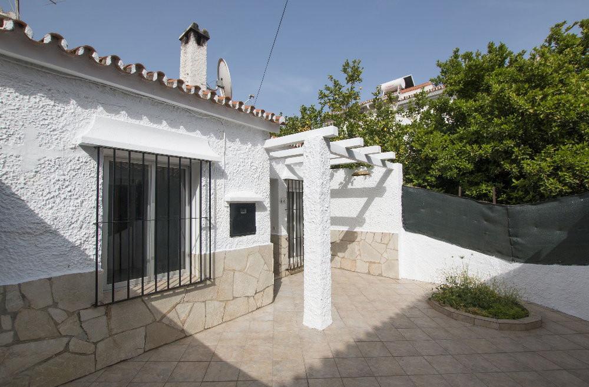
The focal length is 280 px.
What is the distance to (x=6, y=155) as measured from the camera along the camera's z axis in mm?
2789

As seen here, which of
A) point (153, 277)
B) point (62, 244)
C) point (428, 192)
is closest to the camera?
point (62, 244)

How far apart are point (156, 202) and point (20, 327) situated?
190 centimetres

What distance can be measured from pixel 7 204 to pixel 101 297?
1352mm

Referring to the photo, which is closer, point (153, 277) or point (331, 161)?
point (153, 277)

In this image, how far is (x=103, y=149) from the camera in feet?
11.3

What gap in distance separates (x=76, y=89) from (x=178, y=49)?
3504 mm

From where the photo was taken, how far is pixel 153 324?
376cm

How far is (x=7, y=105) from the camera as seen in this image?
2.82m

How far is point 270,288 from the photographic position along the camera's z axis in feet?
18.0

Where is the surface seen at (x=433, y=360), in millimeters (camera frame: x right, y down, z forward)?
(1769, 2126, 3611)

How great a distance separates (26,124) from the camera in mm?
2910

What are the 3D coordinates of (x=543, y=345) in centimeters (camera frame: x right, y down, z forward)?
(351, 214, 398)

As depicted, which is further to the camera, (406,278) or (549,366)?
(406,278)

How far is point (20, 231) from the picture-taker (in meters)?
2.83

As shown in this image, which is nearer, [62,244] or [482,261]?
[62,244]

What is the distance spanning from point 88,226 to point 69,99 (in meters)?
1.45

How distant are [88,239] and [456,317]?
5.61 m

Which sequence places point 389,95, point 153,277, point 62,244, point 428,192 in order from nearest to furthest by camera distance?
1. point 62,244
2. point 153,277
3. point 428,192
4. point 389,95

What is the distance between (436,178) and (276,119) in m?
4.52

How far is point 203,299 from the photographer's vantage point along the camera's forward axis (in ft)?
14.2

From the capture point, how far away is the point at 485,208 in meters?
5.97

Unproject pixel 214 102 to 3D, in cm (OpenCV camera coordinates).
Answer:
(-126, -142, 443)
